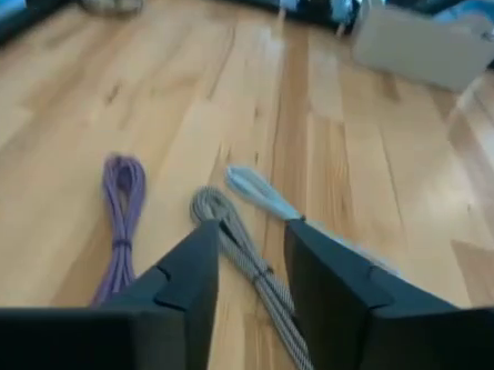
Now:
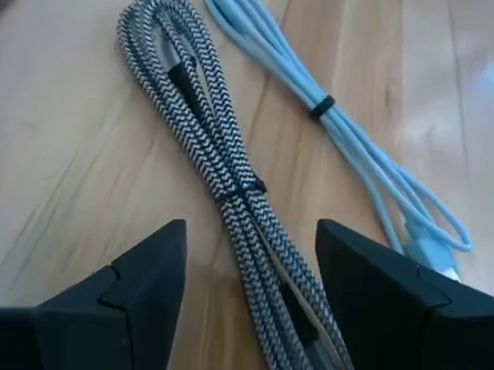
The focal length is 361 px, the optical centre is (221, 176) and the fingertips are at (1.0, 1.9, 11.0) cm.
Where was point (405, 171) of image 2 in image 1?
[356, 248]
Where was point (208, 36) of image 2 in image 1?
[234, 206]
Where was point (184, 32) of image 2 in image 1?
[223, 206]
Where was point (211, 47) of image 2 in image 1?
[236, 211]
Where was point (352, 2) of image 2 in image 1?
[311, 153]
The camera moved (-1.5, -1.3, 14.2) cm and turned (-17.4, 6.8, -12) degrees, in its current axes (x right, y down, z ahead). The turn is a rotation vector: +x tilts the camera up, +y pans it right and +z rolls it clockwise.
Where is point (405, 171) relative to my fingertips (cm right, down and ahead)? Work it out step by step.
Same point in image 1: (356, 248)
Lens distortion: small
With the camera's turn undone = (356, 248) rotated by (17.4, -6.8, 12) degrees = (301, 158)
Parallax in x = 301 - 405 = -104 px
Pixels from centre = 301 - 221 = 80 px
Depth = (focal length * move right - pixels from centre * move ahead) / parallax = (361 * (-1.5) - 80 * 14.2) / (-104) = (-541.5 - 1136) / (-104) = -1677.5 / (-104) = 16.1 cm
Right of the camera = (x - centre x) * depth / focal length = (405 - 221) * 16.1 / 361 = 8.2 cm
Down from the camera = (y - centre y) * depth / focal length = (171 - 176) * 16.1 / 361 = -0.2 cm
Offset = (right, down, depth) - fingertips = (8.2, -0.2, 16.1) - (1.0, 1.9, 11.0) = (7.2, -2.1, 5.1) cm
Would closing now pinch that exact spot? no
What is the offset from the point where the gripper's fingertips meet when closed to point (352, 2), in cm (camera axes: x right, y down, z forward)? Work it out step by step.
Same point in image 1: (311, 153)
Lens distortion: small
With the camera's turn undone = (311, 153) rotated by (17.4, -6.8, 12) degrees = (285, 56)
Parallax in x = 285 - 352 = -67 px
Pixels from centre = 285 - 221 = 64 px
Depth = (focal length * move right - pixels from centre * move ahead) / parallax = (361 * (-1.5) - 64 * 14.2) / (-67) = (-541.5 - 908.8) / (-67) = -1450.3 / (-67) = 21.6 cm
Right of the camera = (x - centre x) * depth / focal length = (352 - 221) * 21.6 / 361 = 7.8 cm
Down from the camera = (y - centre y) * depth / focal length = (2 - 176) * 21.6 / 361 = -10.4 cm
Offset = (right, down, depth) - fingertips = (7.8, -10.4, 21.6) - (1.0, 1.9, 11.0) = (6.8, -12.3, 10.6) cm
Would closing now pinch that exact spot? no
